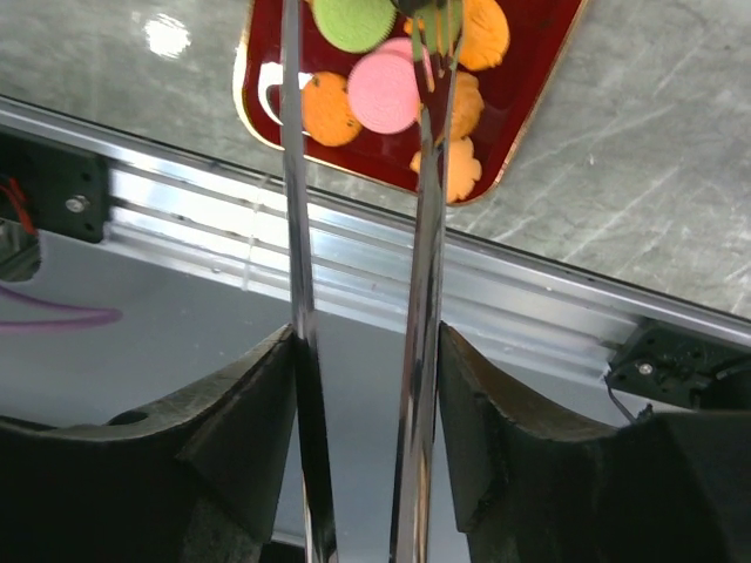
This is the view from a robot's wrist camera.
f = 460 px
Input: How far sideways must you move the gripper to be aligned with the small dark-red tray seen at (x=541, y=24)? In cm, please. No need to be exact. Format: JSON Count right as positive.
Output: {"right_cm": 9}
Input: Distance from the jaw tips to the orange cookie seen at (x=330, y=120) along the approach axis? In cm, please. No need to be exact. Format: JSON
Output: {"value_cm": 17}
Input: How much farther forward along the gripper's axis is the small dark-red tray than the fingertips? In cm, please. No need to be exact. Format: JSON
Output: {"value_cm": 19}
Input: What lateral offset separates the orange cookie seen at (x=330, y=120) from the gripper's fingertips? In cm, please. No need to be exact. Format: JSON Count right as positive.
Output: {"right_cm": -3}
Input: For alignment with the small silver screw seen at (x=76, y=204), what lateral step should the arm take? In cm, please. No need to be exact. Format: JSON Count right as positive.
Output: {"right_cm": -21}
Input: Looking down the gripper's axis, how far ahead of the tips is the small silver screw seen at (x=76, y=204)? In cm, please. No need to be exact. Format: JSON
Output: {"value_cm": 17}
